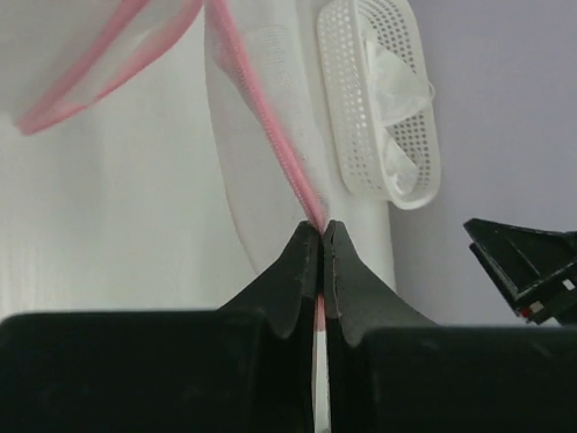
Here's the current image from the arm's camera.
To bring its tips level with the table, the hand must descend 28cm.
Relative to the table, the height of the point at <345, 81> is 5cm.
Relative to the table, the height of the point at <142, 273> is 0cm.
